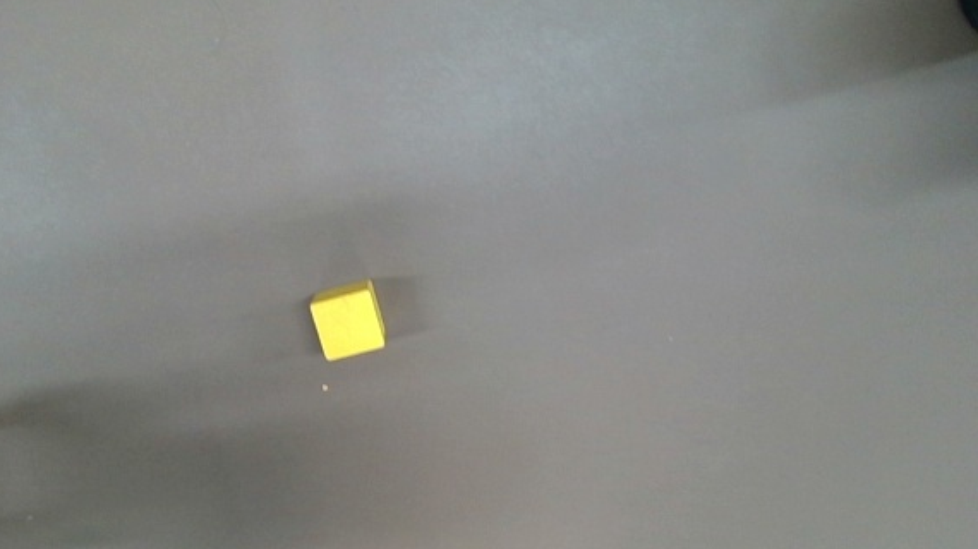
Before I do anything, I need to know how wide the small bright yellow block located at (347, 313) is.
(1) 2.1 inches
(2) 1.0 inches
(1) 2.1 inches

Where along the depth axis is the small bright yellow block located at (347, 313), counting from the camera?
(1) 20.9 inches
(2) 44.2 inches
(1) 20.9 inches

